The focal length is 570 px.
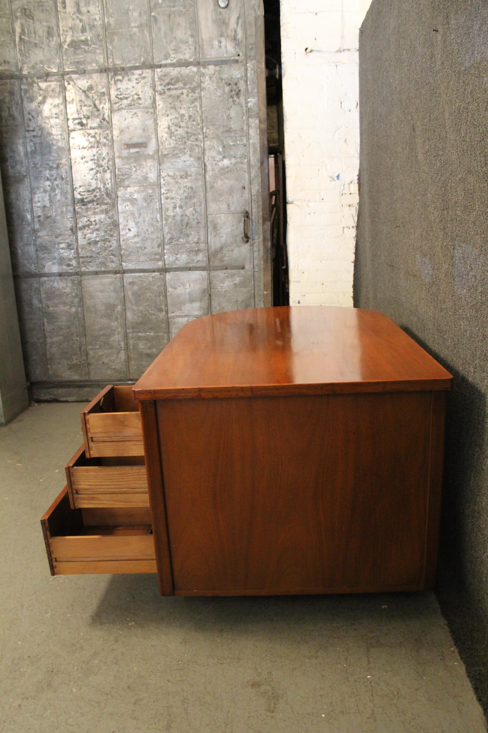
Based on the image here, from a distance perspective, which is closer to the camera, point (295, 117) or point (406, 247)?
point (406, 247)

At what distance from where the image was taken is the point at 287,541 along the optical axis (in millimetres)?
1353

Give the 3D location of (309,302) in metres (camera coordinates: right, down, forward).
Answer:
(0.36, -0.35, 3.13)

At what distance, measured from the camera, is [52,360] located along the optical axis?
3.48 metres

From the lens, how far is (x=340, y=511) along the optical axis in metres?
1.33

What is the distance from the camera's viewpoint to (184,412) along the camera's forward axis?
1.29 meters

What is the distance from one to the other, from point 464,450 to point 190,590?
754 mm

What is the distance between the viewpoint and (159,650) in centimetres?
138

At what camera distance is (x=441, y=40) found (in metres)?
1.45

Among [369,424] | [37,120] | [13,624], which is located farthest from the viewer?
[37,120]

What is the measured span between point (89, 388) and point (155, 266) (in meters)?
0.86

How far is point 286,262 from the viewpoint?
11.2ft

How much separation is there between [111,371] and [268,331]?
1896 millimetres

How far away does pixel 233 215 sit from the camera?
10.5ft

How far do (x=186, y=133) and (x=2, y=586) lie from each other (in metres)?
2.41

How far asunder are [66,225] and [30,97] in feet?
2.32

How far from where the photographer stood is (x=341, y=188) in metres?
2.99

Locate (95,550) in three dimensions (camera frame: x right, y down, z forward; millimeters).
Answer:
(-385, 475, 1469)

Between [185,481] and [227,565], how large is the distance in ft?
0.79

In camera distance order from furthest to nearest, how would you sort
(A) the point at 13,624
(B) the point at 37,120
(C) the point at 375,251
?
(B) the point at 37,120 → (C) the point at 375,251 → (A) the point at 13,624

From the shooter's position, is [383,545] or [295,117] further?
[295,117]

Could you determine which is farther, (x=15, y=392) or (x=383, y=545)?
(x=15, y=392)

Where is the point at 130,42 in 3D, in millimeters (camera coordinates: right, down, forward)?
(-609, -1735, 3043)
